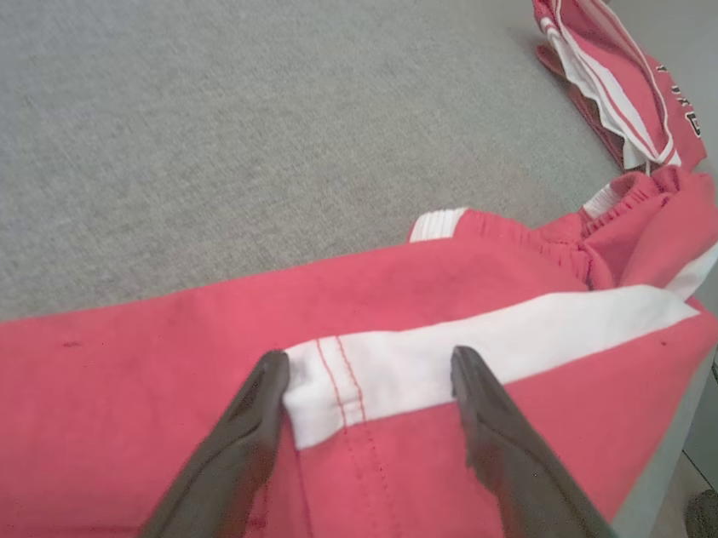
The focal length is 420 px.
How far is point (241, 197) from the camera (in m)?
0.15
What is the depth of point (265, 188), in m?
0.16
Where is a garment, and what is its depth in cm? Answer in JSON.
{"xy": [627, 96], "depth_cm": 29.9}
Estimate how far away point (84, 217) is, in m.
0.13
